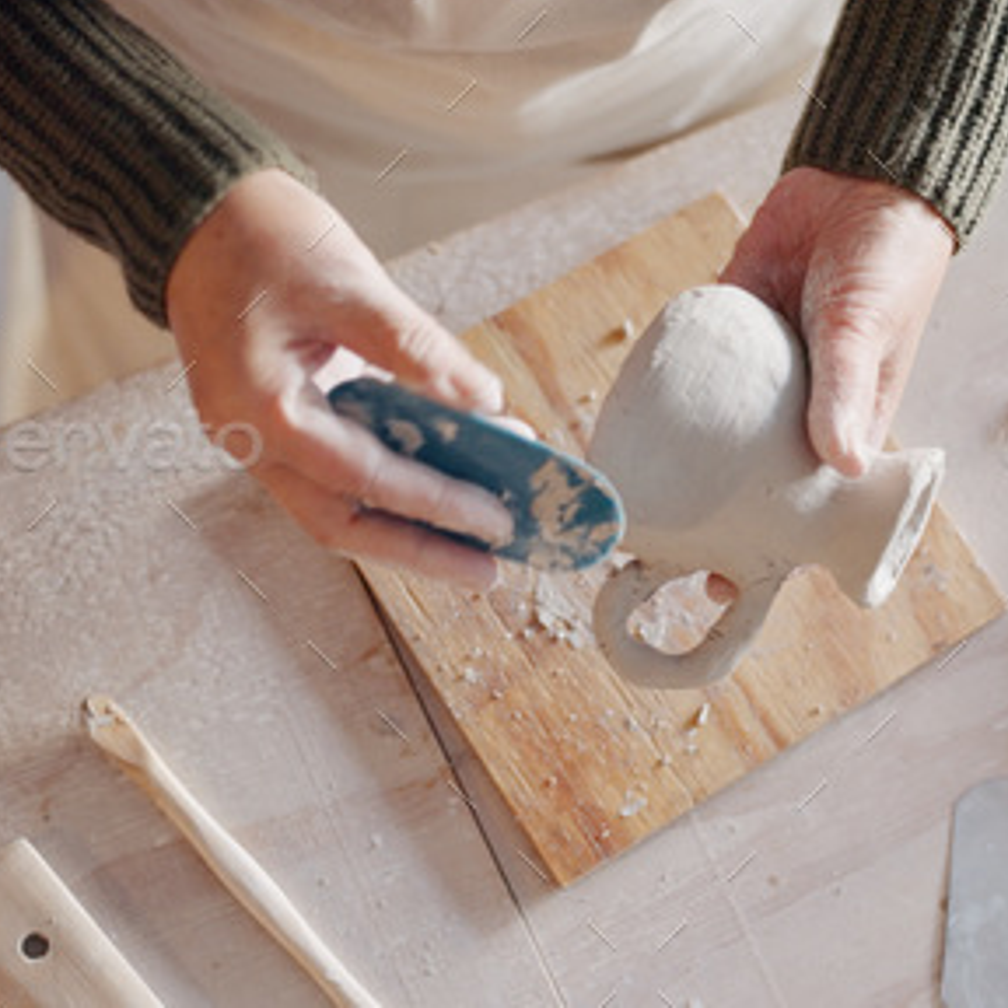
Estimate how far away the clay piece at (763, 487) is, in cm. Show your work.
Endpoints: (713, 283), (713, 685)
Actual size ≈ 17.8 cm
Size in the image = 685 - 283 = 402 px
Focal length ≈ 1740 px
Depth = focal length × actual size / size in the image = 1740 × 17.8 / 402 = 77.0 cm
